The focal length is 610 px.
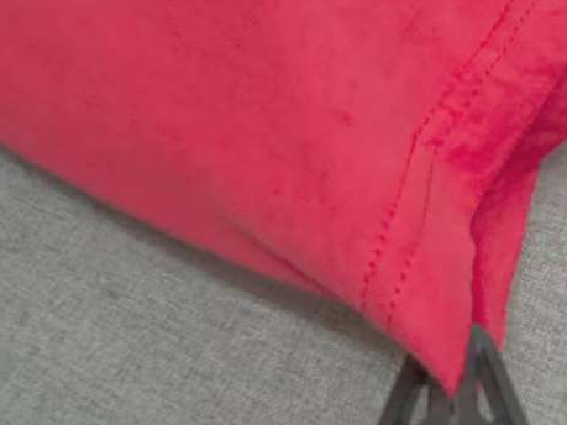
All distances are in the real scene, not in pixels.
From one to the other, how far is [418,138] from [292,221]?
0.096 feet

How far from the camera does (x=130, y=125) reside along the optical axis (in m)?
0.145

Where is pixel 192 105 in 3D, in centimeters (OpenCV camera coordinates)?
(-1.8, -2.2, 13.9)

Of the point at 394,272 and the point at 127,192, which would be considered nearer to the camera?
the point at 394,272

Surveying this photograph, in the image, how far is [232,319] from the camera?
0.436 ft

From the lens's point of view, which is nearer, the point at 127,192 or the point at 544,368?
the point at 544,368

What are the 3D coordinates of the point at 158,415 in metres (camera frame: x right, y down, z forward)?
(-0.025, 0.041, 0.126)

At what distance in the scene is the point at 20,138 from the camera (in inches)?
6.44

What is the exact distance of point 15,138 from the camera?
0.165 m

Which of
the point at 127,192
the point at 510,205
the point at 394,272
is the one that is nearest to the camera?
the point at 394,272

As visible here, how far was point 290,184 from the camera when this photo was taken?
12.2 centimetres

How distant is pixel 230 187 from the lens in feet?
0.423

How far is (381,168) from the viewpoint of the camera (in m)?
0.116

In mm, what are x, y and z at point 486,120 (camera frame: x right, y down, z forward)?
(40, -19, 120)

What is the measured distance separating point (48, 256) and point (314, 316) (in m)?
0.063

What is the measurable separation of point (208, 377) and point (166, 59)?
6.8 cm

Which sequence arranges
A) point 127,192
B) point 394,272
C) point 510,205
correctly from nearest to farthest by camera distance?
point 394,272, point 510,205, point 127,192

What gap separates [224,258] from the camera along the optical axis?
0.141m

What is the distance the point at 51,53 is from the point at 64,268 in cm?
4.8

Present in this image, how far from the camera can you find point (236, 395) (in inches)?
4.88

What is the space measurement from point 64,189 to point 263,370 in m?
0.070

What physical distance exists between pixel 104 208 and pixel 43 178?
0.019 metres

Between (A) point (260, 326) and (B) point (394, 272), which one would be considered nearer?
(B) point (394, 272)
